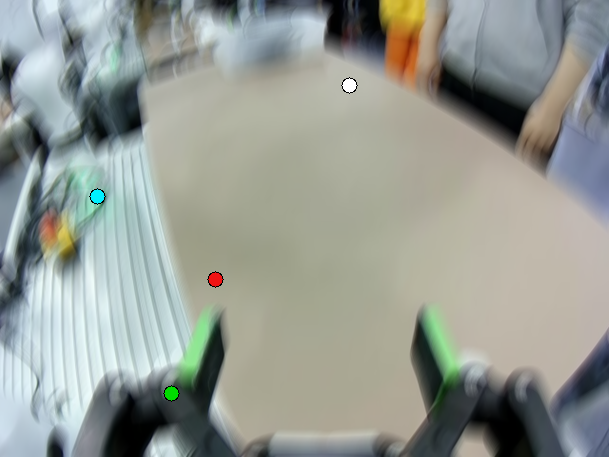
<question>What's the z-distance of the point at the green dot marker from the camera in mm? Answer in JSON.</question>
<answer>{"value_mm": 85}</answer>
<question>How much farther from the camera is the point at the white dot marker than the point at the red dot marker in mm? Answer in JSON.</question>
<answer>{"value_mm": 333}</answer>
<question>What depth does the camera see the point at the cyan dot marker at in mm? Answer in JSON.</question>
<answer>{"value_mm": 789}</answer>
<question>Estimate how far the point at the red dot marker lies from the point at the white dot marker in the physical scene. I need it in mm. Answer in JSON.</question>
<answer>{"value_mm": 558}</answer>
